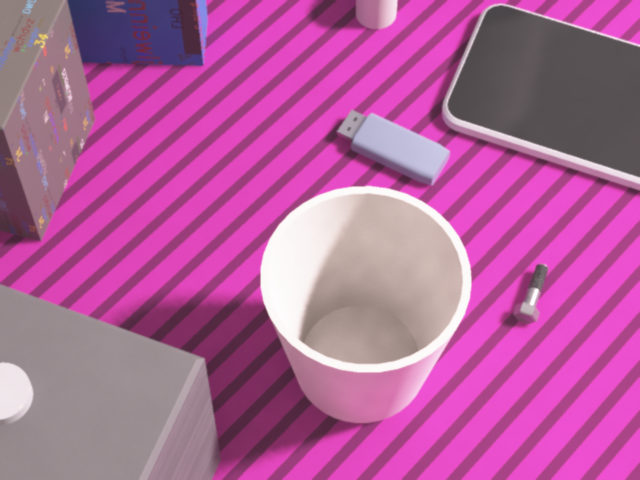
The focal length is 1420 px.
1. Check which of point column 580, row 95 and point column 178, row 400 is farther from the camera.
Point column 580, row 95
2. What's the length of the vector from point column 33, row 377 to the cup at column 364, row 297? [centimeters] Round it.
17 centimeters
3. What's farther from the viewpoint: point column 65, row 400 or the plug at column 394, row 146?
The plug at column 394, row 146
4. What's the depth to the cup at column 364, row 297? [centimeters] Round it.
61 centimeters
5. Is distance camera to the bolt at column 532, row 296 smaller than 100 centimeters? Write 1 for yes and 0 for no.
1
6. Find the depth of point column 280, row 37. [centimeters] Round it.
69 centimeters
